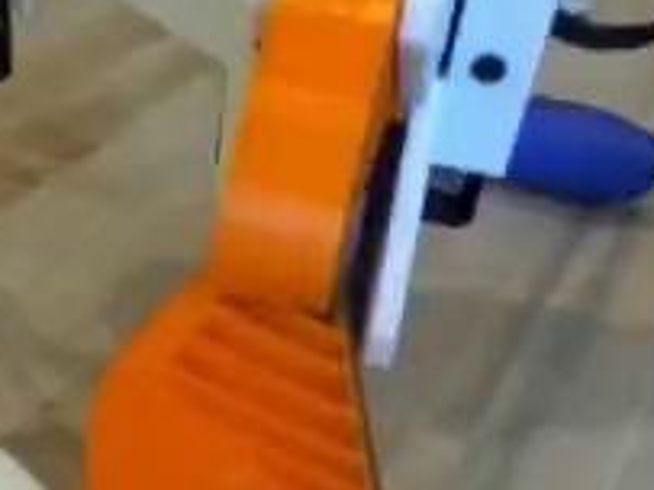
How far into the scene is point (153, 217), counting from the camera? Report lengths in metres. Its depth is about 0.533 m.
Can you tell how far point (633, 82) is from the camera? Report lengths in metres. 0.763 m.
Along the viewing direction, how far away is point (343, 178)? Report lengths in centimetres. About 15.3 cm from the camera.
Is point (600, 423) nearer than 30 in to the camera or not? Yes
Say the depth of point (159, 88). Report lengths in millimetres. 642 mm from the camera.
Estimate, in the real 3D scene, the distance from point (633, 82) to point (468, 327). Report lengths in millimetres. I get 321 mm.
